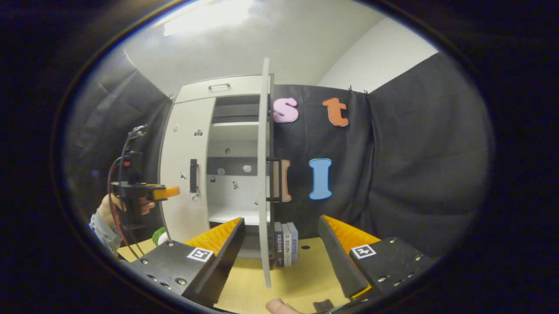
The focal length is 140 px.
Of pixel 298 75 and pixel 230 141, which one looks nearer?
pixel 230 141

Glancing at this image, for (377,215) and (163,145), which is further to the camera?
(377,215)

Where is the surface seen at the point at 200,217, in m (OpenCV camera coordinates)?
(-0.312, 0.251, 0.437)

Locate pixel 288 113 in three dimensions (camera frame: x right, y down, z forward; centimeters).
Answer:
(5.2, -36.5, 90.9)

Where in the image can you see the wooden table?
(305, 270)

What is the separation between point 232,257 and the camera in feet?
0.282

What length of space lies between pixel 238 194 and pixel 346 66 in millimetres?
1852

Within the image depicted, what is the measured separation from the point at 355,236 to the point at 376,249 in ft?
0.109

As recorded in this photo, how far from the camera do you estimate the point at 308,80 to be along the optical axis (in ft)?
6.317

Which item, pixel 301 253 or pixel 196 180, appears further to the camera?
pixel 301 253

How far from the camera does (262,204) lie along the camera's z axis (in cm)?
25.3

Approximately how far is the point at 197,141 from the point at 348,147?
0.876m

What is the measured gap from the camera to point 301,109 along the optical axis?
0.910 metres

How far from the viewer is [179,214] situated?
0.426 m

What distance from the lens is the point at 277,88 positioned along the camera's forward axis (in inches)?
37.92

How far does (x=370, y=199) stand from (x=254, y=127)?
898mm

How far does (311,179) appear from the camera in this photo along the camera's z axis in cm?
84.6

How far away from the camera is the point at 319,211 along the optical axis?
0.832 m
